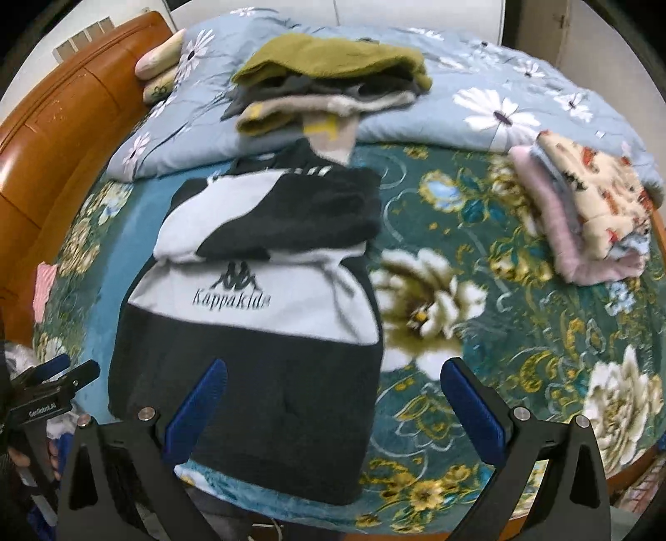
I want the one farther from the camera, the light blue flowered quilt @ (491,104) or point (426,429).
The light blue flowered quilt @ (491,104) is further.
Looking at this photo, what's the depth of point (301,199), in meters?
The depth is 0.300m.
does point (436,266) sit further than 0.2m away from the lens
yep
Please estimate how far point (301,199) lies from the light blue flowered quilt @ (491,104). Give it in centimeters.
47.3cm or so.
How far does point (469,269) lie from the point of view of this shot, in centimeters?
Its depth is about 29.4cm.
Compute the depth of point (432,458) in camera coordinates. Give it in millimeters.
Its depth is about 213mm.
